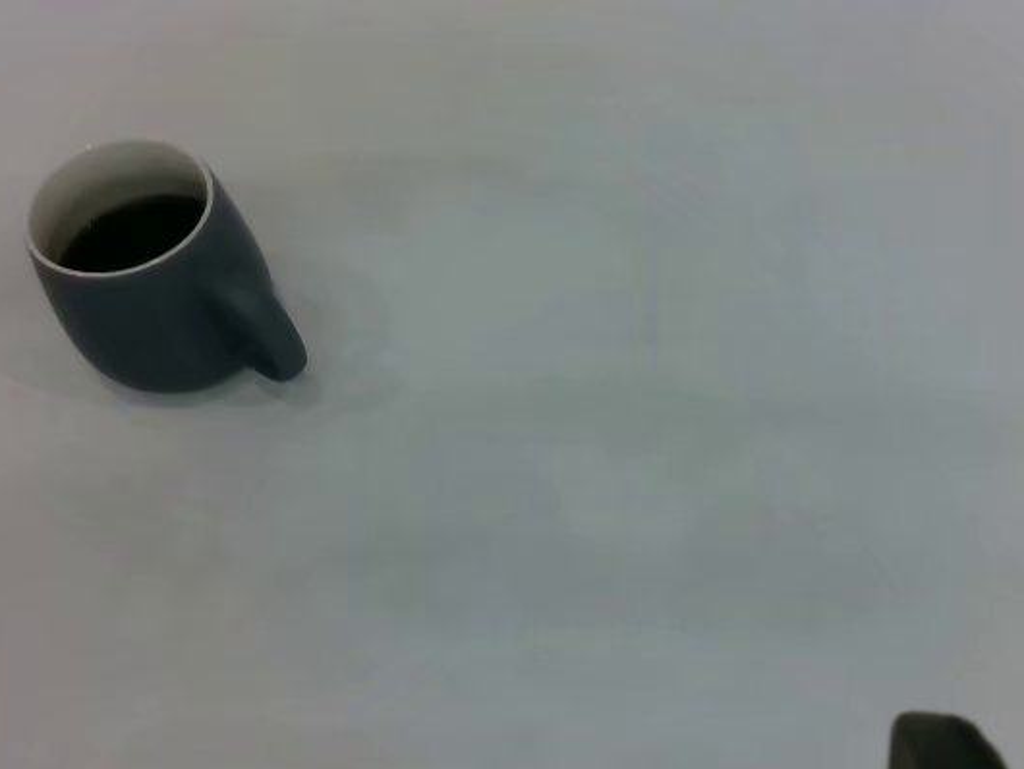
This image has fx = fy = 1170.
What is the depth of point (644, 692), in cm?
49.3
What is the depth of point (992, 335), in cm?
58.6
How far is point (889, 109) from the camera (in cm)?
66.2
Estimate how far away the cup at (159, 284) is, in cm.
51.4
